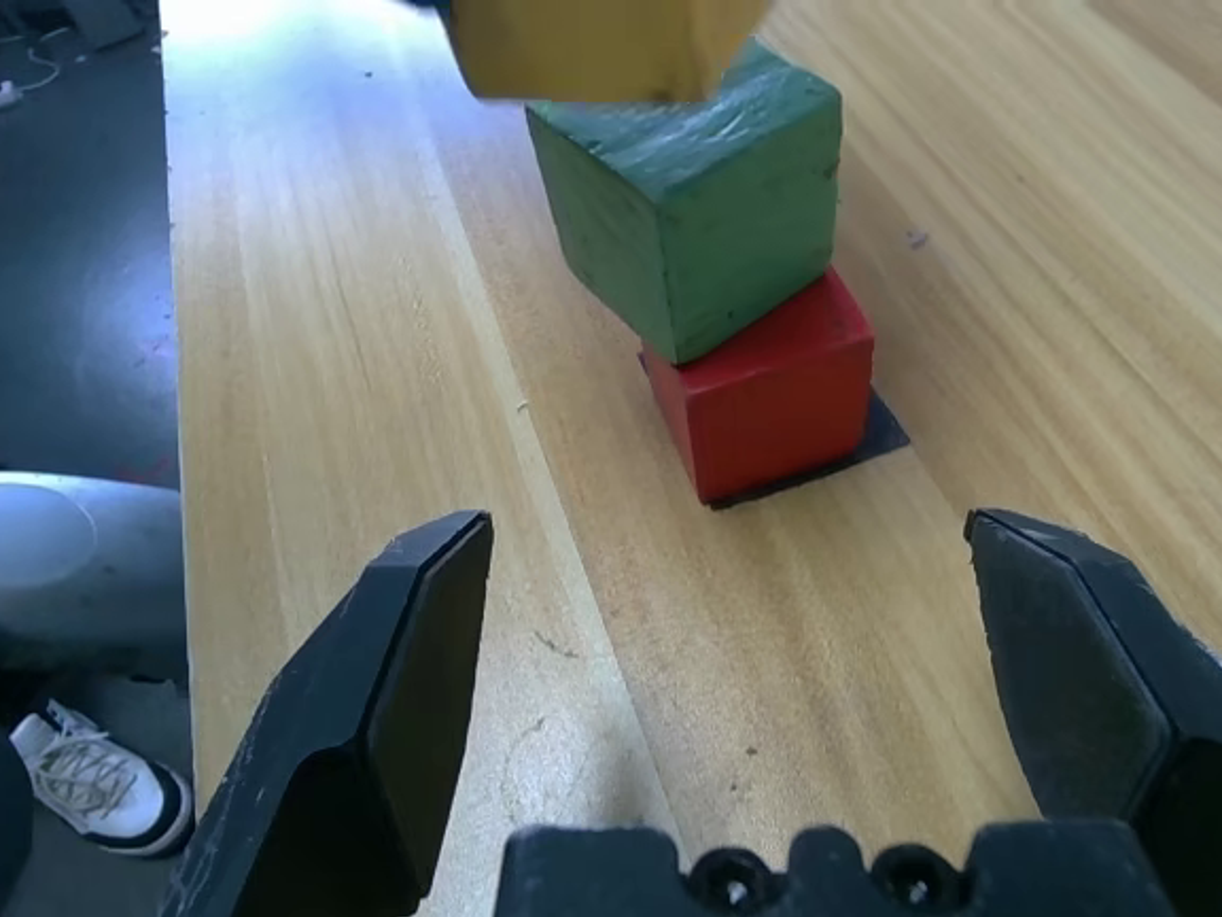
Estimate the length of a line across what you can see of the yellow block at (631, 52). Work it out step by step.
Real size ≈ 4.0 cm
Edges: (455, 52), (737, 52)
Size in pixels = 737 − 455 = 282 px
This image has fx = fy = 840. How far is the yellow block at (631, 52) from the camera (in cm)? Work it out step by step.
Distance from the camera = focal length × real size / size in pixels = 840 × 4.0 / 282 = 11.9 cm
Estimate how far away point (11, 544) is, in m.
0.365
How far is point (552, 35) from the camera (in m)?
0.112
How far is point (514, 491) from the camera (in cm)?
20.0
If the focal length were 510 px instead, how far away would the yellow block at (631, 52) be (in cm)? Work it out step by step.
Distance from the camera = focal length × real size / size in pixels = 510 × 4.0 / 282 = 7.2 cm
